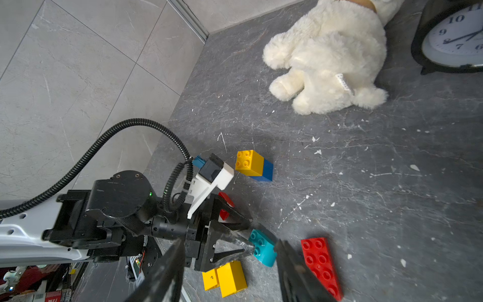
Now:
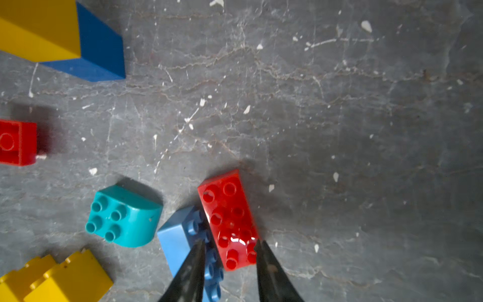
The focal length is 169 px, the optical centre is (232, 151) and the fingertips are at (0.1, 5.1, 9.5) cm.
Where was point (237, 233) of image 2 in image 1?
[321, 272]
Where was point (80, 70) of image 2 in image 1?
[257, 177]
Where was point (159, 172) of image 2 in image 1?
[281, 228]
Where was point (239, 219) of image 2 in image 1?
[323, 264]
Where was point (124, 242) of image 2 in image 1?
[261, 259]
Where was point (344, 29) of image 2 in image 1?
[397, 168]
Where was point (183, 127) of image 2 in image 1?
[296, 207]
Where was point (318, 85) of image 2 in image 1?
[381, 197]
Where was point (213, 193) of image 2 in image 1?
[308, 244]
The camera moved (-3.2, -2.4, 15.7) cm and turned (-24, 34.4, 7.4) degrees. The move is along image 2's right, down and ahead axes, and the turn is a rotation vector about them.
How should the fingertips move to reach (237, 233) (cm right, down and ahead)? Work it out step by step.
Same point in image 1: (321, 272)
Lens distortion: small, but non-square pixels can throw off triangulation
Depth by eye ≈ 12.1 cm
Right of the camera ≈ 0.3 cm
Down from the camera ≈ 5.5 cm
From the fingertips = (right, down, depth) − fingertips = (0.3, 5.5, 12.1) − (0.1, 5.1, 9.5) = (0.2, 0.4, 2.6) cm
Would closing now pinch that exact spot? no
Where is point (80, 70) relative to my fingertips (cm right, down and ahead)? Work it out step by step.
Same point in image 1: (257, 177)
Lens distortion: small
Without the rotation = (257, 177) rotated by (24, -34.4, -7.4) degrees = (146, 105)
Parallax in x = 146 − 80 = 66 px
Pixels from centre = 146 − 232 = -86 px
Depth = (focal length × move right − pixels from centre × move ahead) / parallax = (169 × (-3.2) − (-86) × 15.7) / 66 = (-540.8 − (-1350.2)) / 66 = 809.4 / 66 = 12.3 cm
Right of the camera ≈ -11.1 cm
Down from the camera ≈ -5.5 cm
From the fingertips = (right, down, depth) − fingertips = (-11.1, -5.5, 12.3) − (0.1, 5.1, 9.5) = (-11.2, -10.6, 2.8) cm
Would closing now pinch that exact spot? no
